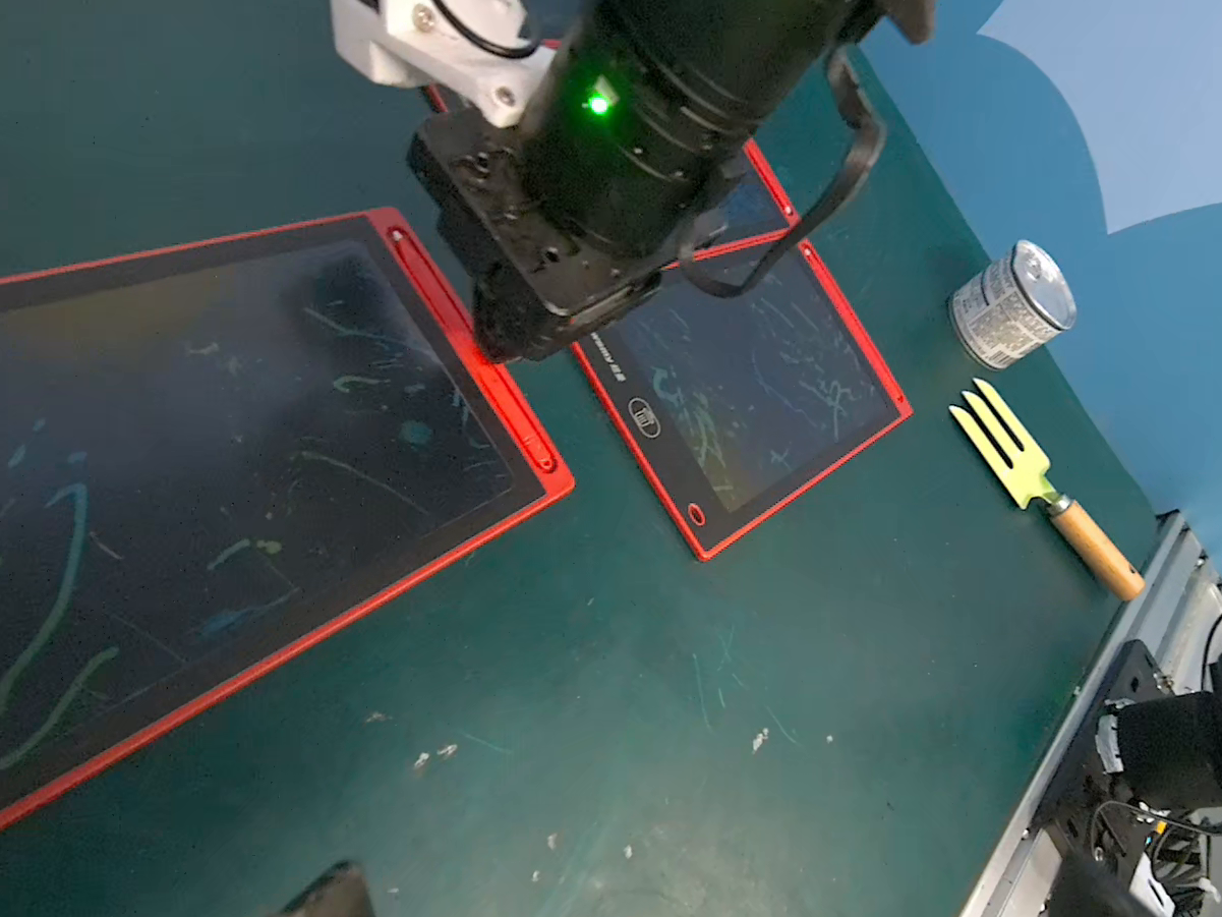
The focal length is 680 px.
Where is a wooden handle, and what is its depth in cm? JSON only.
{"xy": [1081, 528], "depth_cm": 49.7}
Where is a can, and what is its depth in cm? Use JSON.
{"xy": [1012, 308], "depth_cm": 50.2}
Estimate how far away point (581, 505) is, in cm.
29.9
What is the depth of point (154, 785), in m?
0.19
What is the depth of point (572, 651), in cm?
27.3
